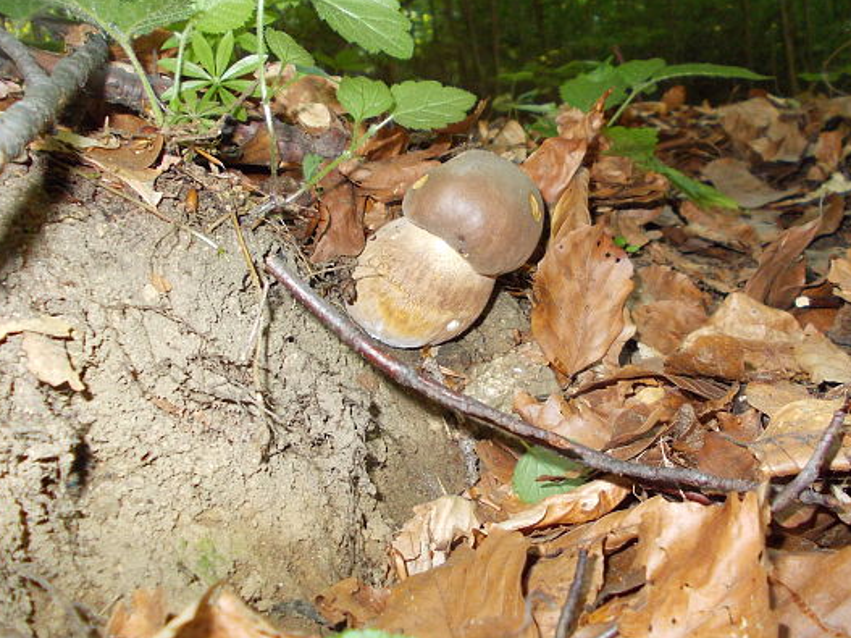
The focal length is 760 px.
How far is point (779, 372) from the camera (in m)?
0.316
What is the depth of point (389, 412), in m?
0.301
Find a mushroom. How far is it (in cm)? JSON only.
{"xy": [446, 251], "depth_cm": 30.6}
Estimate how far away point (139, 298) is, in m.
0.250
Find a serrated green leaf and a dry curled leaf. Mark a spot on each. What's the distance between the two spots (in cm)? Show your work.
Serrated green leaf: pixel (706, 71), depth ~ 40.2 cm
Dry curled leaf: pixel (580, 298), depth ~ 32.5 cm
Gap in the image plane ~ 14.4 cm
Depth gap = 40.2 - 32.5 = 7.7 cm
Total distance = sqrt(gap in the image plane**2 + depth gap**2) = sqrt(14.4**2 + 7.7**2) = 16.3 cm
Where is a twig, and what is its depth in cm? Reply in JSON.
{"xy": [480, 407], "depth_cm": 25.0}
